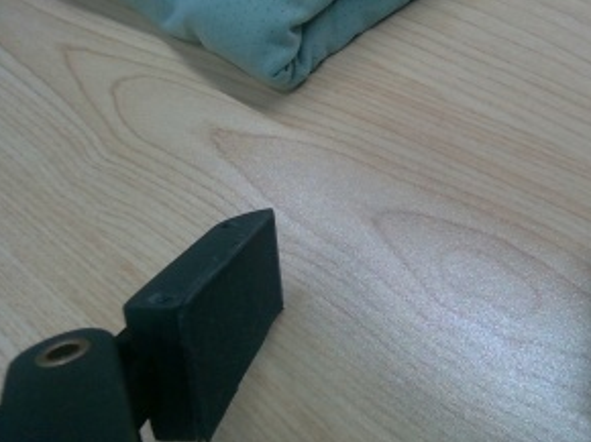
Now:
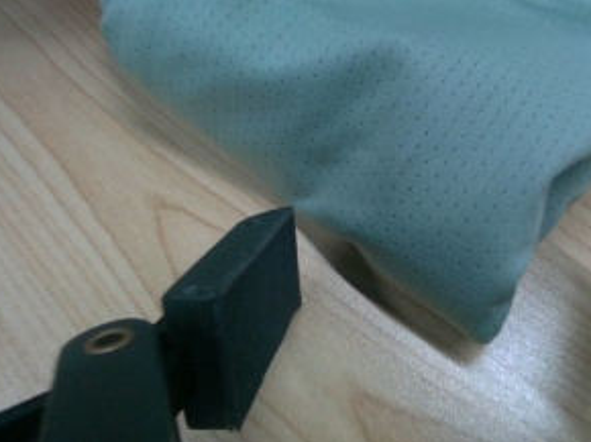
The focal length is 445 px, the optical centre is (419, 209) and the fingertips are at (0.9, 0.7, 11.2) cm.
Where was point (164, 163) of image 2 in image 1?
[69, 26]
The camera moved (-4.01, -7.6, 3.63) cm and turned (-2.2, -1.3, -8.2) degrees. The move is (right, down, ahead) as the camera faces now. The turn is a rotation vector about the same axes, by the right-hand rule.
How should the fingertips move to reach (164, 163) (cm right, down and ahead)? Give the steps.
Same point in image 1: (69, 26)
Lens distortion: small
With the camera's turn undone = (69, 26) rotated by (2.2, 1.3, 8.2) degrees = (109, -39)
Disparity in y = -39 - 163 = -202 px
Pixels from centre = -39 - 209 = -248 px
Depth = (focal length · move down - pixels from centre · move ahead) / disparity = (445 · (-7.6) - (-248) · 3.63) / (-202) = (-3382 - (-900.24)) / (-202) = -2481.76 / (-202) = 12.3 cm
Right of the camera = (x - centre x) · depth / focal length = (164 - 419) · 12.3 / 445 = -7.0 cm
Down from the camera = (y - centre y) · depth / focal length = (163 - 209) · 12.3 / 445 = -1.3 cm
From the fingertips = (right, down, depth) - fingertips = (-7.0, -1.3, 12.3) - (0.9, 0.7, 11.2) = (-7.9, -2.0, 1.1) cm
Would the fingertips close on that exact spot? no
